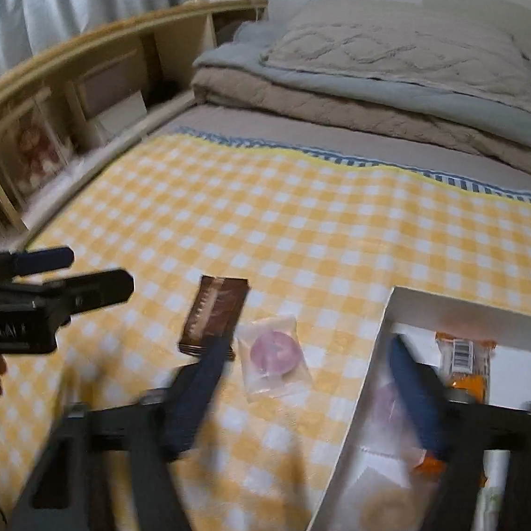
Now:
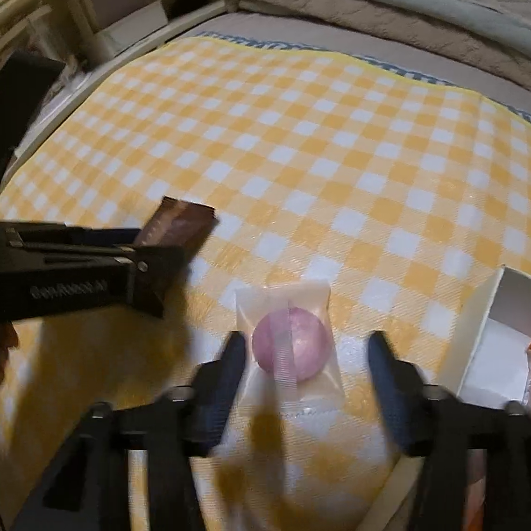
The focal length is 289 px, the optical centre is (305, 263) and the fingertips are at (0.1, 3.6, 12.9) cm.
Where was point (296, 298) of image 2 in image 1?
[275, 326]
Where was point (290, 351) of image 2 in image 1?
[275, 357]
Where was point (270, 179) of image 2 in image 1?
[249, 254]
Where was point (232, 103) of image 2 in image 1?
[215, 198]
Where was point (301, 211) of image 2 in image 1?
[272, 274]
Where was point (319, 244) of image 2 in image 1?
[286, 294]
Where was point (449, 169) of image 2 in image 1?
[370, 233]
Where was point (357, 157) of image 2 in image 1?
[307, 235]
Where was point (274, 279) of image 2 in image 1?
[260, 317]
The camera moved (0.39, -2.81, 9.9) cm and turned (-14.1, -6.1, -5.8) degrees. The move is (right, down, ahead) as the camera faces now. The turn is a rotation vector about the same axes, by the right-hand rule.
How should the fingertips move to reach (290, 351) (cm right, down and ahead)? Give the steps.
Match in image 1: (275, 357)
Lens distortion: small
With the camera's turn undone = (275, 357) rotated by (14.1, 6.1, 5.8) degrees = (301, 281)
Parallax in y = 281 − 351 = -70 px
Pixels from centre = 281 − 263 = 18 px
Depth = (focal length × move down − pixels from centre × move ahead) ÷ parallax = (289 × (-2.81) − 18 × 9.9) ÷ (-70) = (-812.09 − 178.2) ÷ (-70) = -990.29 ÷ (-70) = 14.1 cm
Right of the camera = (x − centre x) × depth ÷ focal length = (290 − 305) × 14.1 ÷ 289 = -0.7 cm
Down from the camera = (y − centre y) × depth ÷ focal length = (351 − 263) × 14.1 ÷ 289 = 4.3 cm
From the fingertips = (right, down, depth) − fingertips = (-0.7, 4.3, 14.1) − (0.1, 3.6, 12.9) = (-0.8, 0.7, 1.2) cm
Between the fingers? maybe
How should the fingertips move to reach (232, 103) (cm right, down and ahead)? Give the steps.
Match in image 1: (215, 198)
Lens distortion: too large to triangulate
Depth ≈ 25.4 cm
Right of the camera ≈ -7.4 cm
Down from the camera ≈ -16.2 cm
From the fingertips = (right, down, depth) − fingertips = (-7.4, -16.2, 25.4) − (0.1, 3.6, 12.9) = (-7.5, -19.8, 12.5) cm
Between the fingers? no
